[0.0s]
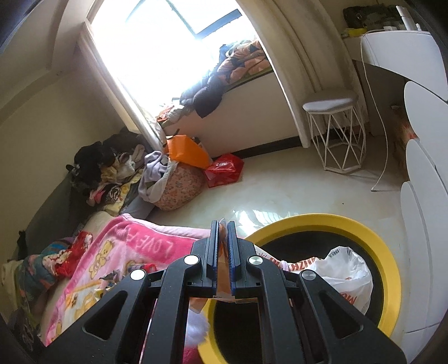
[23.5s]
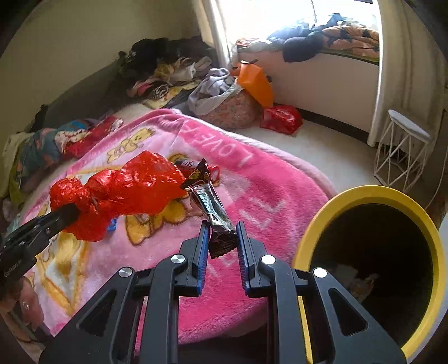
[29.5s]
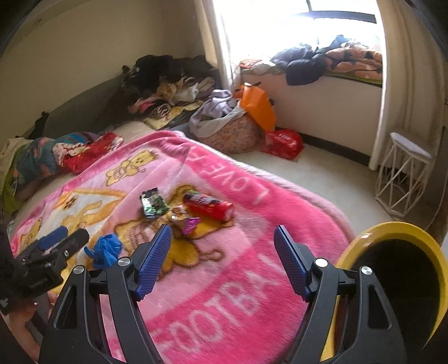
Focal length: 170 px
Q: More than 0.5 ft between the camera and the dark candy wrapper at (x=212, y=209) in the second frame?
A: nope
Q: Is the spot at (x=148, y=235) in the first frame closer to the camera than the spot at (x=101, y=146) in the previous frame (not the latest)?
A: yep
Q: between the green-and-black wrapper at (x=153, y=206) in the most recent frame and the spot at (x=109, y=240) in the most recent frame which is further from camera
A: green-and-black wrapper at (x=153, y=206) in the most recent frame
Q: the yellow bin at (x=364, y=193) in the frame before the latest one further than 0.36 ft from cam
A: yep
